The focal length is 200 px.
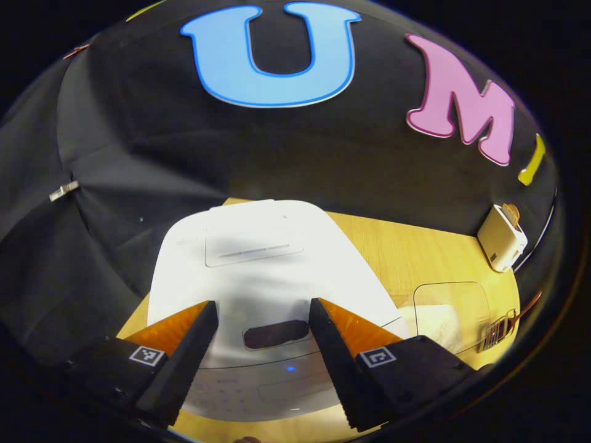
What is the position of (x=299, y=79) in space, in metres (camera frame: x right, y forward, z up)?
(0.021, 0.261, 0.283)

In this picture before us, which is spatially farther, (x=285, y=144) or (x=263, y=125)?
(x=285, y=144)

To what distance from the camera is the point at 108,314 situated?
39.7 centimetres

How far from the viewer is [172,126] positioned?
0.35 metres

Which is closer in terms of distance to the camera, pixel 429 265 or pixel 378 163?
pixel 378 163

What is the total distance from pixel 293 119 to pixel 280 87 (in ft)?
0.26

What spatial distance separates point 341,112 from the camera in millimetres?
314

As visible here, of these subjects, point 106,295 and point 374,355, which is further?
point 106,295

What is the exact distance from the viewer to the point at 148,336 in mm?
72

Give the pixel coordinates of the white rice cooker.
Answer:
[253, 264]

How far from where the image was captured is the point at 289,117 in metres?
0.34

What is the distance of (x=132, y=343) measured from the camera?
0.180 ft

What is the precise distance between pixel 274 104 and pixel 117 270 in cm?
74.2

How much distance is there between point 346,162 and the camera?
1.356ft

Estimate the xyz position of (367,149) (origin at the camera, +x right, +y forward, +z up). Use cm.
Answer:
(15.6, 37.3, 17.1)

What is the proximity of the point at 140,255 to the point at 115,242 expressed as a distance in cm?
11.6

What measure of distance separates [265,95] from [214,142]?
0.18 m

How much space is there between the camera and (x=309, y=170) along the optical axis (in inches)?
17.80
